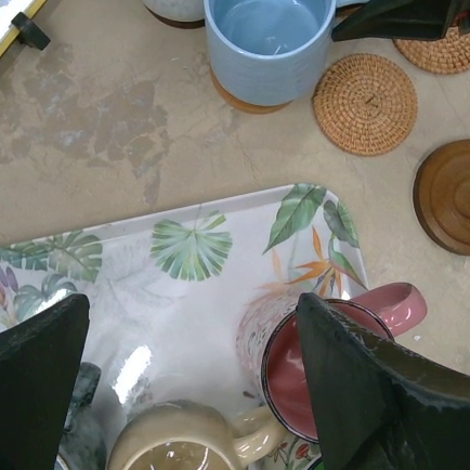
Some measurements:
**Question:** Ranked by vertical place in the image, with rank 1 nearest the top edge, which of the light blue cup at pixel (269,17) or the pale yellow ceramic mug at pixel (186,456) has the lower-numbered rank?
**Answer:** the light blue cup

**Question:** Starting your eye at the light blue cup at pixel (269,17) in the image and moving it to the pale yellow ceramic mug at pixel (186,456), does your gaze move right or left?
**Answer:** left

